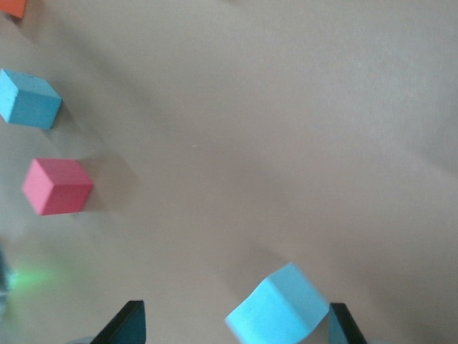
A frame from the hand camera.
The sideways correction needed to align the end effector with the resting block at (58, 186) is 10.5 inches to the left.
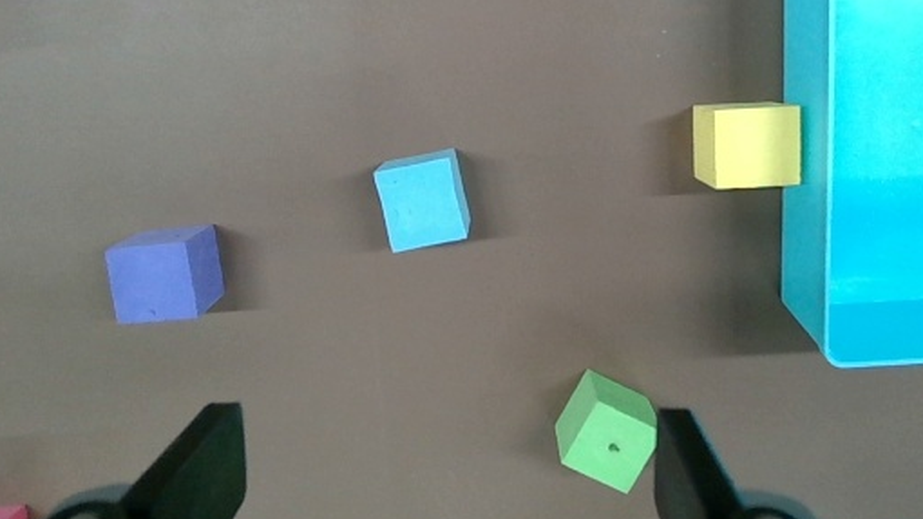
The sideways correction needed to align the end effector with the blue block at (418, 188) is 1.9 inches to the left.
